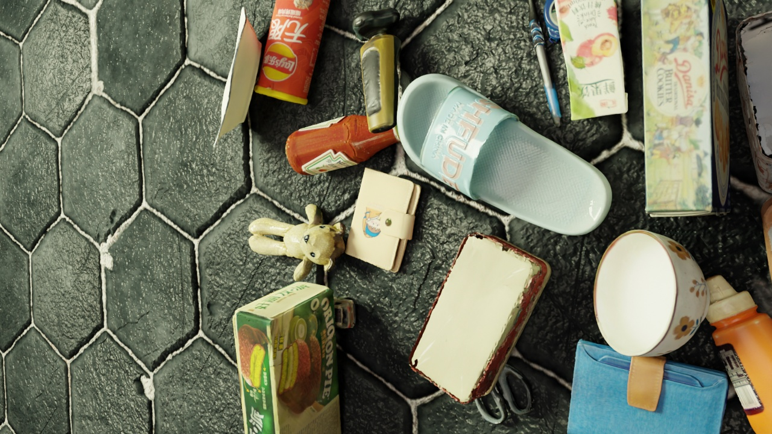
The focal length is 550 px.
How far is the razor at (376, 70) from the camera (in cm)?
64.3
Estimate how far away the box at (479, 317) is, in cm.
58.6
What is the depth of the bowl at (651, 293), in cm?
50.2
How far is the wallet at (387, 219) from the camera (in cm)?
68.7
